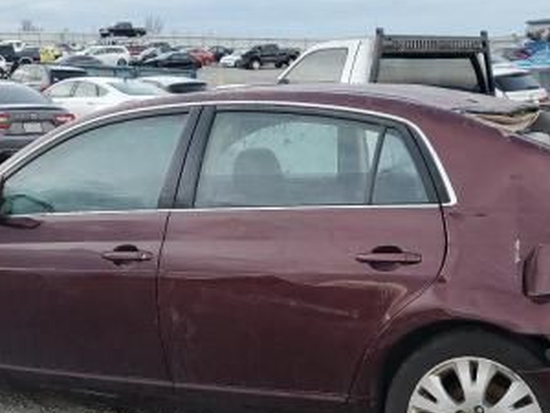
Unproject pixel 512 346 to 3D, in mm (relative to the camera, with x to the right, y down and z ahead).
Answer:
(845, 495, 3352)

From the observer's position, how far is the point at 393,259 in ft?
11.8

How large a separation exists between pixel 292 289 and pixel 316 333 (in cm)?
20

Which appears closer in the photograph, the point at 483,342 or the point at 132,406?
the point at 483,342

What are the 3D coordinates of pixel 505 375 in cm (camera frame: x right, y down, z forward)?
(83, 61, 340)

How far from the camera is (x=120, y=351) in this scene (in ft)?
14.0

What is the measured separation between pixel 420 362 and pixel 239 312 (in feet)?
2.62

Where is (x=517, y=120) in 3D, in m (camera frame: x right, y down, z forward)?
(0.98, -0.35, 3.87)

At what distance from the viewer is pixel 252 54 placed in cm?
5551

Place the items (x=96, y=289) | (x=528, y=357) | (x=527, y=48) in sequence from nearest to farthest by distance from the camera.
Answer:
(x=528, y=357)
(x=96, y=289)
(x=527, y=48)

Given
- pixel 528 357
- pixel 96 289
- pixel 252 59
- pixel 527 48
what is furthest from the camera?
pixel 252 59

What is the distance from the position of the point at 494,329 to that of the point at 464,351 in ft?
0.44

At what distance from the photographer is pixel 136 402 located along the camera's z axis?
4310mm

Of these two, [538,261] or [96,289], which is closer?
[538,261]

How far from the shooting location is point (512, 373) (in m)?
3.36

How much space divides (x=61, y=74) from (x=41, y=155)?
21.6m

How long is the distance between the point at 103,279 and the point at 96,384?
0.51 metres

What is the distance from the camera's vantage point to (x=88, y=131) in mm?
4581

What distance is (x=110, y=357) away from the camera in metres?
4.30

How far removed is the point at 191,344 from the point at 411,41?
5.35m

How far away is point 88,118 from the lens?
181 inches

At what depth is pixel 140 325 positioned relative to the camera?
4.17 meters

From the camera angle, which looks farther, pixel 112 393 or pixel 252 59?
pixel 252 59
